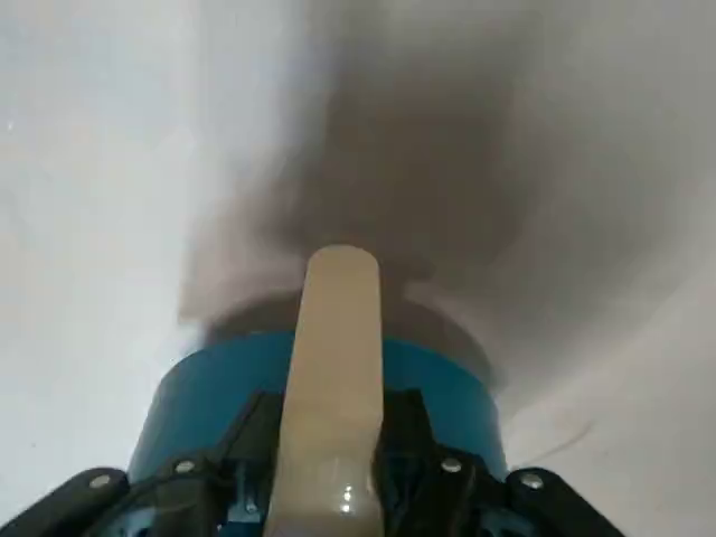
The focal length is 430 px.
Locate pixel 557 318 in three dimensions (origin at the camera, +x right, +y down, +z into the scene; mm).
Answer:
(117, 27, 257)

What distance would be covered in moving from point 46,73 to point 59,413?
278mm

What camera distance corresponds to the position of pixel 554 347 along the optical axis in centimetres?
27.6

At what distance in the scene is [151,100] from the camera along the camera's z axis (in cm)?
17.3

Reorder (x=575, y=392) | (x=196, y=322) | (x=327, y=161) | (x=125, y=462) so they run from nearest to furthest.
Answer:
(x=327, y=161) < (x=196, y=322) < (x=575, y=392) < (x=125, y=462)

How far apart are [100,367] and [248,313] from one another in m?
0.126

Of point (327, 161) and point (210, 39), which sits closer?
point (210, 39)

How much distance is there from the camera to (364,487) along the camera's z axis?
108mm

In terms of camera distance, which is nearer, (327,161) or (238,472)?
(238,472)

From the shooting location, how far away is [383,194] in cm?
20.2

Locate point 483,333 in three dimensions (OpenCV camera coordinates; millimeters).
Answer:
(76, 38, 268)

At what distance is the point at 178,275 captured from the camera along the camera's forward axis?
0.238 meters

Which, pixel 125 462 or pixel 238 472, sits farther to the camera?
pixel 125 462

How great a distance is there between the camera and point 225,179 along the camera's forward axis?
0.648 ft

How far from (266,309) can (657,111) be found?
0.212m

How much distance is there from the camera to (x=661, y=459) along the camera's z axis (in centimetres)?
37.7

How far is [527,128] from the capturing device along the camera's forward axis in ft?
0.588

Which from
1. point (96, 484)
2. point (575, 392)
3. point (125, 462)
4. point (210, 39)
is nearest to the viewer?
point (96, 484)

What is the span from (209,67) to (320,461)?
146mm

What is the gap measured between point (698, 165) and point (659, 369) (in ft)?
0.528

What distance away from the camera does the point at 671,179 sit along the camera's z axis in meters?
0.194

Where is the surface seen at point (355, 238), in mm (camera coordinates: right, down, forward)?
(-3, -17, 220)

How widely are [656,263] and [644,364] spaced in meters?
0.094
